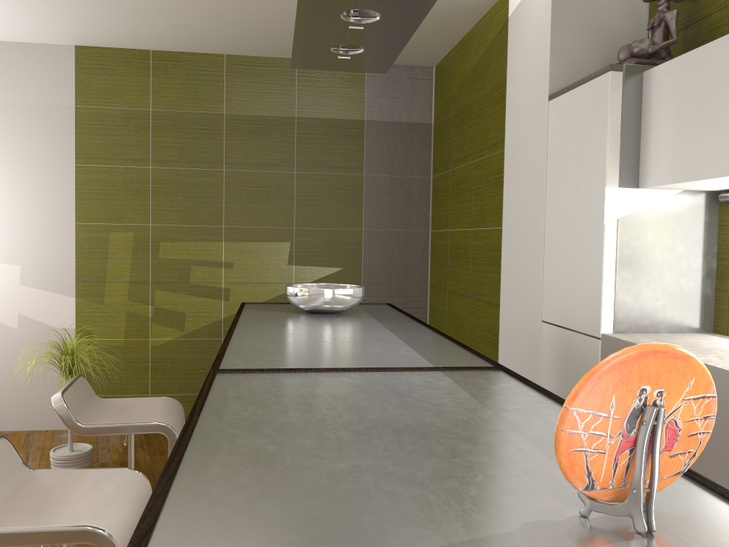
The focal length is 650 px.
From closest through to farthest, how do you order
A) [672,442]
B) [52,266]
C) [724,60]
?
[672,442], [724,60], [52,266]

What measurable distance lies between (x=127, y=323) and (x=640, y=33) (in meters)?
3.78

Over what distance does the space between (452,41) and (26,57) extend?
296 centimetres

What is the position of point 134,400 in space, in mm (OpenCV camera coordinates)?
(-948, 521, 2670)

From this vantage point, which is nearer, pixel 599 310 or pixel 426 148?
pixel 599 310

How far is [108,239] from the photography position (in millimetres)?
4678

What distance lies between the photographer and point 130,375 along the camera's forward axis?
475 centimetres

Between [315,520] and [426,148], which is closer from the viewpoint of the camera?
[315,520]

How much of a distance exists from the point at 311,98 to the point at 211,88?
73 centimetres

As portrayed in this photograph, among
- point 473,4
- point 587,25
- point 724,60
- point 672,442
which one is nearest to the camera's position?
point 672,442

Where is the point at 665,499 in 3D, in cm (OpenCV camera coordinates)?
(34, 26, 74)

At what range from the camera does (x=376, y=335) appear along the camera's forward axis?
1.95 m

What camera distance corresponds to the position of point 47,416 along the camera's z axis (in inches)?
184

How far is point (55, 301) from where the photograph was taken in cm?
465

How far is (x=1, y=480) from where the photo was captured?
1709mm

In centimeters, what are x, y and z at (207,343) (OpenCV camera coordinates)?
(-117, 52, 482)

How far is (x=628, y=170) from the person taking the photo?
7.91 ft

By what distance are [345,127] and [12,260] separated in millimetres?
2576

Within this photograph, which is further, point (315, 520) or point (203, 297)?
point (203, 297)

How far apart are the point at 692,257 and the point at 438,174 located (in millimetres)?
2536

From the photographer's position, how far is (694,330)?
2485 mm

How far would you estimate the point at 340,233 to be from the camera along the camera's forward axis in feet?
16.1

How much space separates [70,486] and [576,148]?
2.17m
